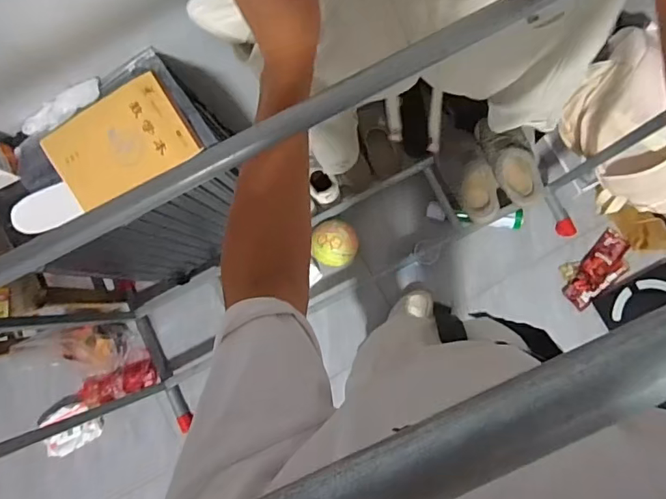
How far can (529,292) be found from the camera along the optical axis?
1.550m

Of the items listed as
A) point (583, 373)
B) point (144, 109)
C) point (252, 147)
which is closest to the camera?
point (583, 373)

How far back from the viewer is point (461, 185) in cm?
147.0

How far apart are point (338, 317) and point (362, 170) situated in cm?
48.4

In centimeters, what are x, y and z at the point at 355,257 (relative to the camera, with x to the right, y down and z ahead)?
(7.4, 2.7, 157.6)

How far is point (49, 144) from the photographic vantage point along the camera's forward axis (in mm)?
948

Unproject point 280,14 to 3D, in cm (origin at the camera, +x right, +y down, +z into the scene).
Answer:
(-4.6, -20.9, 43.0)

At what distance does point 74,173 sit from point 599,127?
1199mm

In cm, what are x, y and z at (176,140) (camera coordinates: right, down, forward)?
(-29.9, -20.8, 93.2)

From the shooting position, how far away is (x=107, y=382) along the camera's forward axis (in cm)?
165.1

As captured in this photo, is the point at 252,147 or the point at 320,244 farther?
the point at 320,244

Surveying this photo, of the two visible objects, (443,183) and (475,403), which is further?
(443,183)

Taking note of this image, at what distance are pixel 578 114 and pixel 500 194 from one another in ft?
1.065

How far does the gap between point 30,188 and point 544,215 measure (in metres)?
1.382

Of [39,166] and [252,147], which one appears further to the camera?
[39,166]

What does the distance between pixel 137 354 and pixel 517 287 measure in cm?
127.3

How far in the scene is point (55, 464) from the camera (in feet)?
5.340

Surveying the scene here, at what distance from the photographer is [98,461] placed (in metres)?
1.646

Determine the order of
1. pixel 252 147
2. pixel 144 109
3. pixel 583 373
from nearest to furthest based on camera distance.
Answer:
pixel 583 373 → pixel 252 147 → pixel 144 109

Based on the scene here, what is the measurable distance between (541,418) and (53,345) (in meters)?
1.679

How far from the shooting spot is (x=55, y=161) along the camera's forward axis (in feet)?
3.086

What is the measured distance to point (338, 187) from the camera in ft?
5.160

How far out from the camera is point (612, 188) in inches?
48.24
